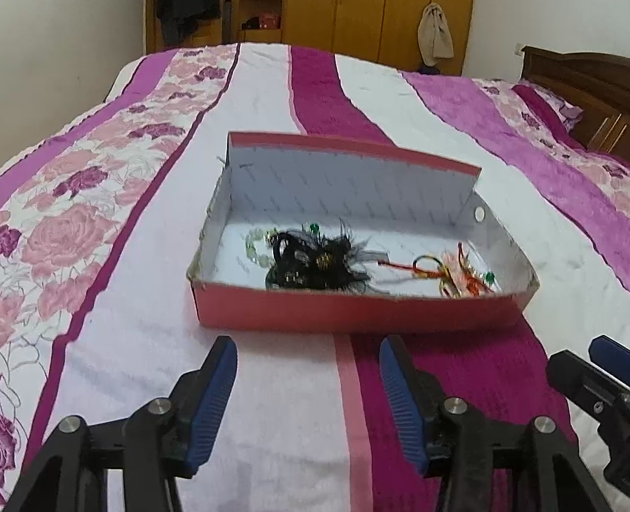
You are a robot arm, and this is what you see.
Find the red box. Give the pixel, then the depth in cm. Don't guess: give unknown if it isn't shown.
(356,311), 20 centimetres
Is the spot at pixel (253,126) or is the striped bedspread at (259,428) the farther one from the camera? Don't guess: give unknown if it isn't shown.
The spot at pixel (253,126)
